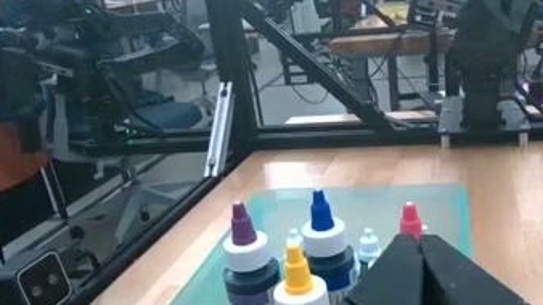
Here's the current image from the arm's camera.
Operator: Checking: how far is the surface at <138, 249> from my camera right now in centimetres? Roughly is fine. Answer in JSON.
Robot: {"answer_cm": 56}
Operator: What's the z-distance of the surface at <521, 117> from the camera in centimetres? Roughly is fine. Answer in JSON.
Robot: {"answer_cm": 69}
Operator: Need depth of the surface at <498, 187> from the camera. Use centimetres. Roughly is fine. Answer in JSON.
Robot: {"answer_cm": 56}
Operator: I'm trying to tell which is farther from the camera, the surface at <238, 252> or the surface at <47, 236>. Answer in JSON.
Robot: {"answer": "surface at <47, 236>"}
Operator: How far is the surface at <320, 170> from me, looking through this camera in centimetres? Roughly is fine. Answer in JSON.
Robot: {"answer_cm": 70}
